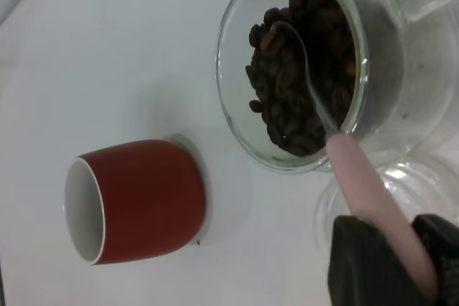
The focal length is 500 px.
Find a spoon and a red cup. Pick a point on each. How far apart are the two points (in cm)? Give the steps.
Spoon: pixel (368, 198), depth ~ 12.7 cm
Red cup: pixel (134, 203), depth ~ 35.2 cm
Difference in the image plane ~ 9.3 cm
Depth difference = 35.2 - 12.7 = 22.5 cm
Total distance = sqrt(difference in the image plane**2 + depth difference**2) = sqrt(9.3**2 + 22.5**2) = 24.3 cm
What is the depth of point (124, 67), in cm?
48.6
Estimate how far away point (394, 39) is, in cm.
19.4
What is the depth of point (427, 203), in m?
0.25
